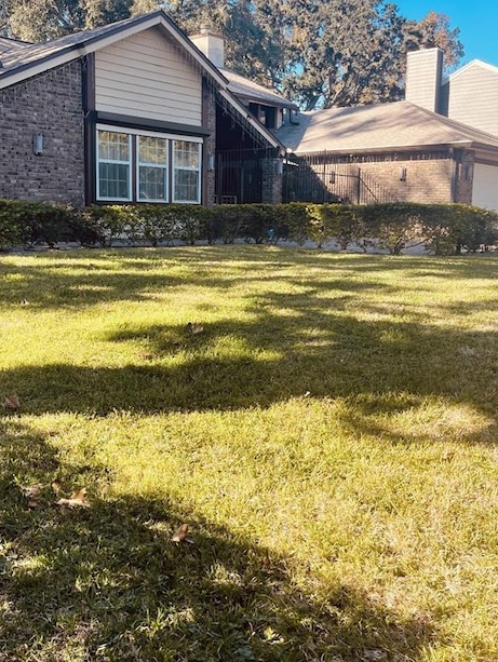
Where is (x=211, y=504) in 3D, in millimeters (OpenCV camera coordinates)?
(-150, 681, 2584)

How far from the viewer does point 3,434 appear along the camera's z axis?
319 cm

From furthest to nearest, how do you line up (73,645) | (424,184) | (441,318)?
1. (424,184)
2. (441,318)
3. (73,645)

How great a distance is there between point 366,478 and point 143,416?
1.26 meters

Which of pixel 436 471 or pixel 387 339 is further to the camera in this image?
pixel 387 339

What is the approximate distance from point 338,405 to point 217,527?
4.79 feet

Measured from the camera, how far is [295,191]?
23.9m

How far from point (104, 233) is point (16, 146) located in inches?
143

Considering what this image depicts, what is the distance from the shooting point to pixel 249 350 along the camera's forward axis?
468 centimetres

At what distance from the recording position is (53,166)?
45.9 feet

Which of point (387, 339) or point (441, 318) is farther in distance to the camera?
point (441, 318)

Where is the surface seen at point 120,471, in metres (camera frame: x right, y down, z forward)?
(-0.56, 0.61, 2.83)

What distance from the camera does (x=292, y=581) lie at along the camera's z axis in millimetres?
2162

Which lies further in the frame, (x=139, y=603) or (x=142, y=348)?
(x=142, y=348)

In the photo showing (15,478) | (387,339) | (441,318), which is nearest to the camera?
(15,478)

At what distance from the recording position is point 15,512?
2478 mm

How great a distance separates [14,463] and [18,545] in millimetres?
664

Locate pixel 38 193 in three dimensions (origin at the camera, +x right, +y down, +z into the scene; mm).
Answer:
(-4586, -2987, 13767)

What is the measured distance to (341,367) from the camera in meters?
4.40

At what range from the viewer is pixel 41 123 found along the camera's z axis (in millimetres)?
13644

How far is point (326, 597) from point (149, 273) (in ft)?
19.9

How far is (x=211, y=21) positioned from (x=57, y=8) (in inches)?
328

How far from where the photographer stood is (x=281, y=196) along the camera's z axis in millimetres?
21185
